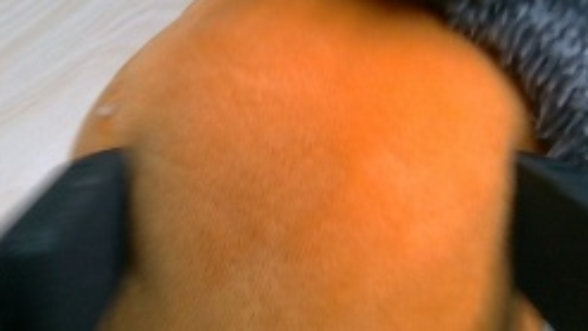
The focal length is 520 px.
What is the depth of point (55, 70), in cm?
21.9
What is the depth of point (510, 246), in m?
0.08
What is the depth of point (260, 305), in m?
0.07
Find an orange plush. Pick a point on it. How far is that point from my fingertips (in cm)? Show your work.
Where the fingertips would meet: at (310, 179), depth ≈ 11.4 cm
Orange plush: at (317, 122), depth ≈ 9.0 cm
Forward = object depth - fingertip depth = 9.0 - 11.4 = -2.4 cm
Right of the fingertips ≈ -0.1 cm
Down from the fingertips ≈ -1.1 cm
Straight-line distance = sqrt(forward^2 + right^2 + down^2) = sqrt((-2.4)^2 + (-0.1)^2 + (-1.1)^2) = 2.6 cm
